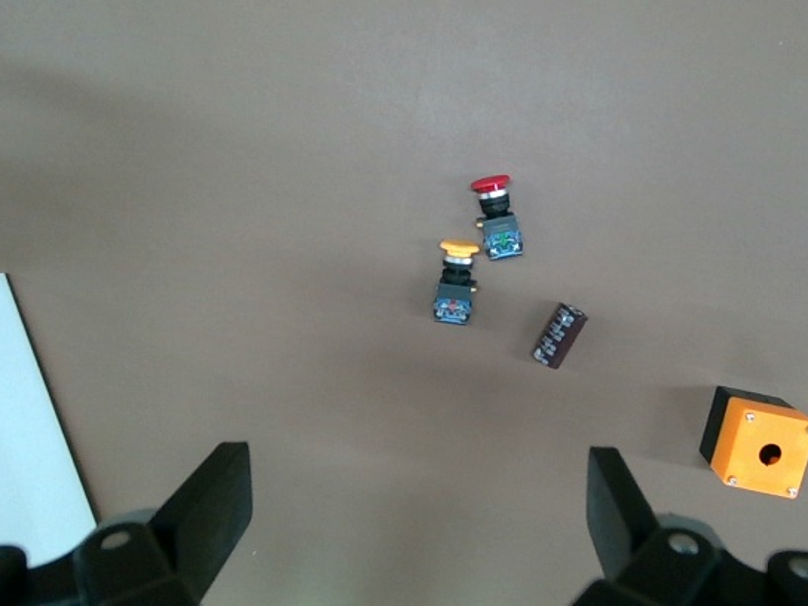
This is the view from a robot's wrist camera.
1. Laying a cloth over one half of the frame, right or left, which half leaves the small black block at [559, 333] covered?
Right.
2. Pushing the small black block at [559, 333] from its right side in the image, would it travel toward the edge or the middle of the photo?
The middle.
